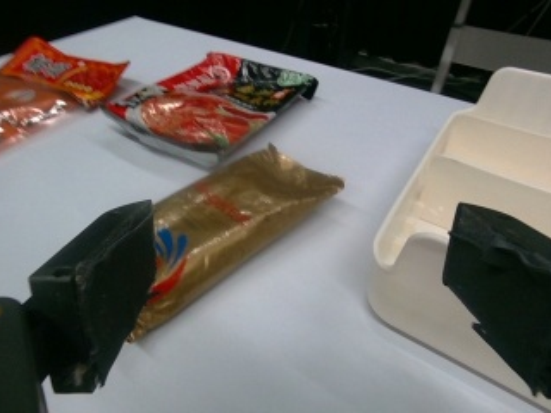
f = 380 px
the camera and the gold packet at [231, 226] more than 200 millimetres apart? (Y/N)
Y

How far does the surface at [204, 98] sit from the tray at [503, 164]? Give it in mm.
277

From this vantage point, how far off is the tray at [503, 164]? Give it in mm.
312

